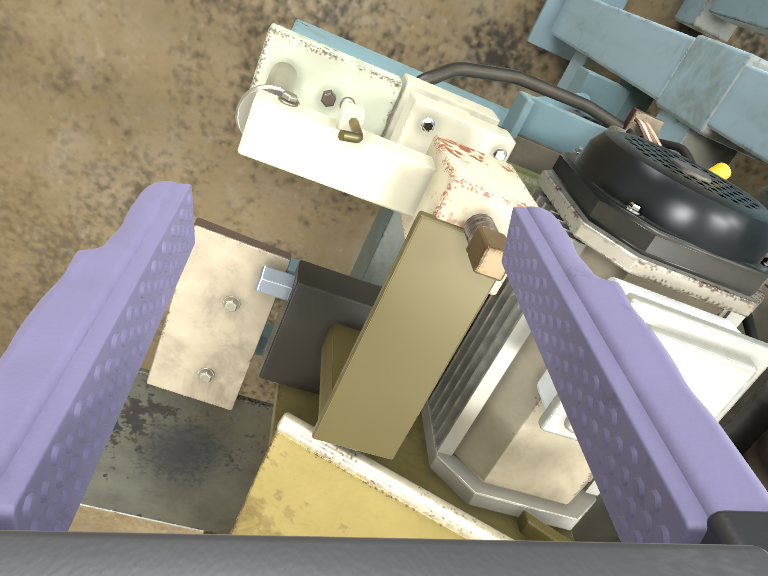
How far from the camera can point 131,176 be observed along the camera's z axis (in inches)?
52.24

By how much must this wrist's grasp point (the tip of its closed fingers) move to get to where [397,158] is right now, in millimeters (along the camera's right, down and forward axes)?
(16, -60, 214)

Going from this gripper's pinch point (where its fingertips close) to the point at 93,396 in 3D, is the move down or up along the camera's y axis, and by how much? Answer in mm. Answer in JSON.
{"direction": "down", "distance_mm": 33}

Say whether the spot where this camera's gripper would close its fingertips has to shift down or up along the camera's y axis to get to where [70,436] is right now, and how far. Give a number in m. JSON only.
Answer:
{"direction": "down", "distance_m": 0.037}

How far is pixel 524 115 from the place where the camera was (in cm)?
54.2

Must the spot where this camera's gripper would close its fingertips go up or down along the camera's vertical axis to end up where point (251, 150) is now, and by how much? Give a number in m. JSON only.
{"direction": "up", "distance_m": 0.063}

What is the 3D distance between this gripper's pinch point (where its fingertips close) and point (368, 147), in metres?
0.219

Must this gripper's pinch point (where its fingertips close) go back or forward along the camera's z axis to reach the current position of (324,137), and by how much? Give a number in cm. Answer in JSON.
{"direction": "forward", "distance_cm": 20.5}

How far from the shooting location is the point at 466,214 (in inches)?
14.19

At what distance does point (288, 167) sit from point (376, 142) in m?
0.054

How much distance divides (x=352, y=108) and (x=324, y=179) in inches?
1.75

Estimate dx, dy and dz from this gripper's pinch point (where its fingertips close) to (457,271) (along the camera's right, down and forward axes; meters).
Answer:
(0.051, 0.007, 0.209)

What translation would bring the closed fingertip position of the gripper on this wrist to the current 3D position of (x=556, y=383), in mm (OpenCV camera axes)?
(42, 35, -40)

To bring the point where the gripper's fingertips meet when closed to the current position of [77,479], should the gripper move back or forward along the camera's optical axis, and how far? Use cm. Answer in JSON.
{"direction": "back", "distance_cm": 7.4}

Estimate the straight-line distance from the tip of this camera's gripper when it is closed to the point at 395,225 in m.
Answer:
0.412

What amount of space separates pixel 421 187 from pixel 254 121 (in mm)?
105

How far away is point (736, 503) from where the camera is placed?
0.084 metres

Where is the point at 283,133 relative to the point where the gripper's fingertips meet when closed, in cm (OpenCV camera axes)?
(-5.0, -7.2, 20.2)

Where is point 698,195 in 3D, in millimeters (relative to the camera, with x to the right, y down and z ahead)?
(196, -58, 402)

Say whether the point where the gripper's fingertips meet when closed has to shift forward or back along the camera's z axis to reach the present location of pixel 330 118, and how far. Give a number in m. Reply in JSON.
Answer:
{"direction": "forward", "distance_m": 0.217}
